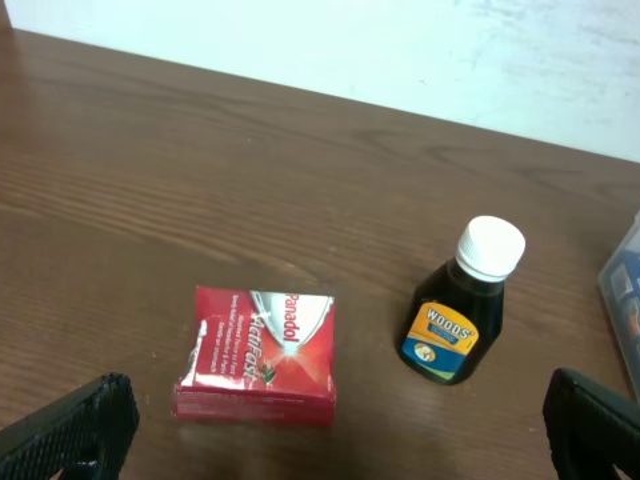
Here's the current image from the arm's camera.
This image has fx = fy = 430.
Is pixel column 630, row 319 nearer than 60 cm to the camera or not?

Yes

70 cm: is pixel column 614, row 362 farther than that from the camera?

No

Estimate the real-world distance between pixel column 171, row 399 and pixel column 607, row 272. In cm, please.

34.1 cm

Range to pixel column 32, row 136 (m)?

0.426 m

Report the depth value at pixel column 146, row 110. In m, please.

0.496 m

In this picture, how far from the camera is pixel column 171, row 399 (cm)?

24.7 cm

